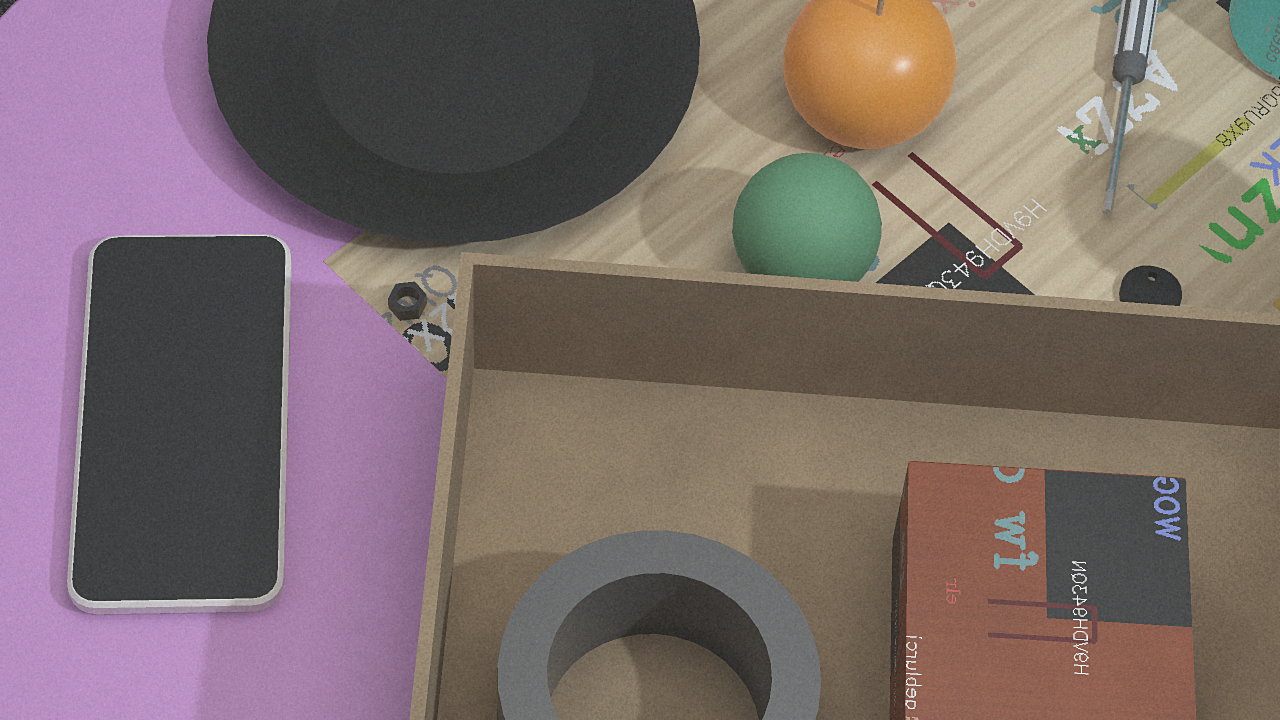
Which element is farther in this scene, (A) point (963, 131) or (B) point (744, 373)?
(A) point (963, 131)

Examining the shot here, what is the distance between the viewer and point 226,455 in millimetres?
1057

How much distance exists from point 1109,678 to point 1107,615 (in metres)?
0.023

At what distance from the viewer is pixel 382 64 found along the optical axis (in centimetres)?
115.7

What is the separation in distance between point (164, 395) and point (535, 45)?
21.7 cm

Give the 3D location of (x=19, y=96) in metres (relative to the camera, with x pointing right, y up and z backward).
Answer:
(-0.247, 0.105, -1.146)

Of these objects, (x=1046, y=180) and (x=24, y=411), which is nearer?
(x=24, y=411)

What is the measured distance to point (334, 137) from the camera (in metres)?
1.134

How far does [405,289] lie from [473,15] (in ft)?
0.444

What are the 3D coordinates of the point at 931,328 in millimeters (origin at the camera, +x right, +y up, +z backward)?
(105, 11, -1044)

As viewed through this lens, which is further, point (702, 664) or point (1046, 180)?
point (1046, 180)

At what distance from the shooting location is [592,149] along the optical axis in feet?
3.714

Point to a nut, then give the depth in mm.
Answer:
(404, 292), 1103 mm

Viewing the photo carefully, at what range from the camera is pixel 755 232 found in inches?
42.39

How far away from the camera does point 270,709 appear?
1014mm

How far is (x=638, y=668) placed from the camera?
3.365 feet

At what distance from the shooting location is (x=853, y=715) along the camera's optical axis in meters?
1.020

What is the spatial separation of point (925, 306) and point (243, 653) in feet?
0.894
